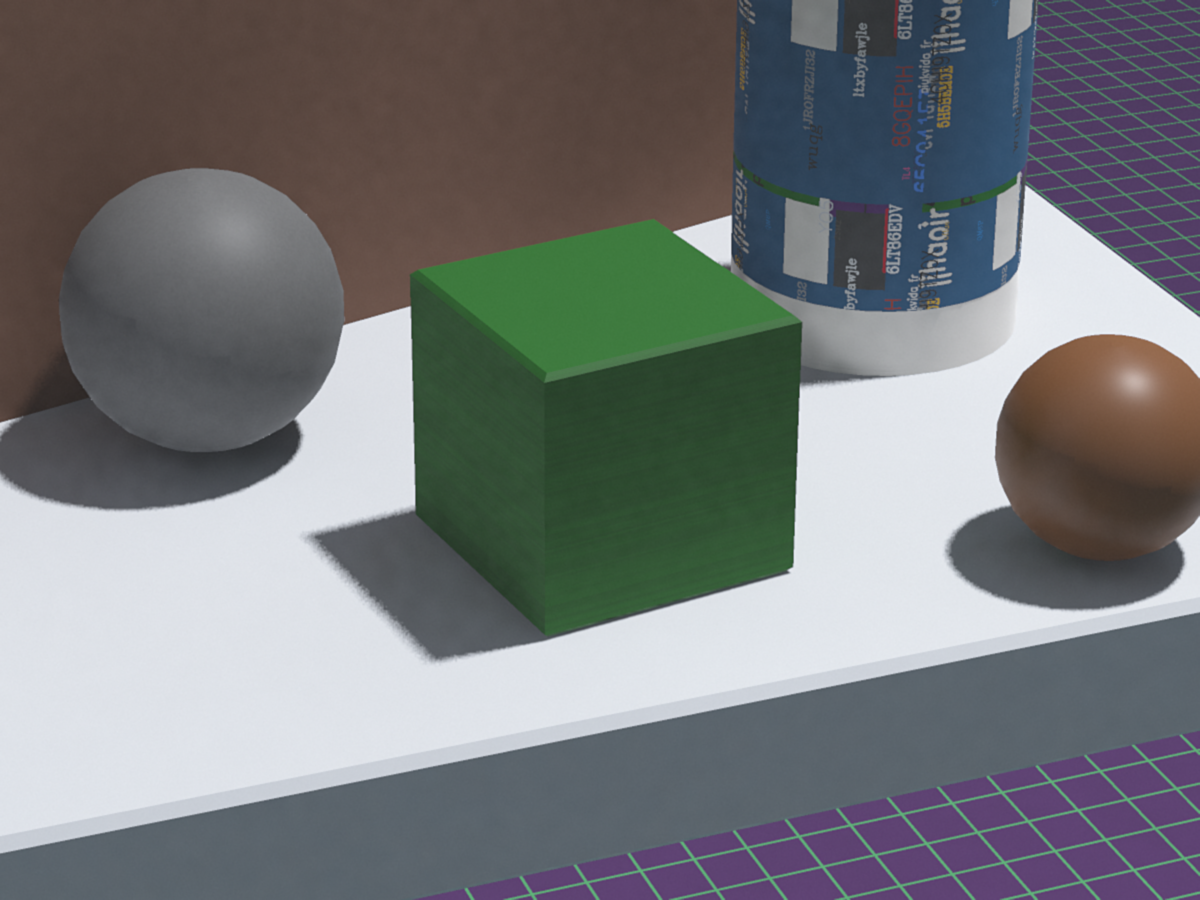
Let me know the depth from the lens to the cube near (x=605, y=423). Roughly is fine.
It's about 58 centimetres away.
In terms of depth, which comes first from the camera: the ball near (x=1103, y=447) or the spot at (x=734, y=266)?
That's the ball near (x=1103, y=447).
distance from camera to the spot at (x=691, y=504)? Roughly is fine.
The camera is 59 centimetres from the spot at (x=691, y=504).
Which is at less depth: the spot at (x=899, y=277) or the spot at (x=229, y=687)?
The spot at (x=229, y=687), it seems.
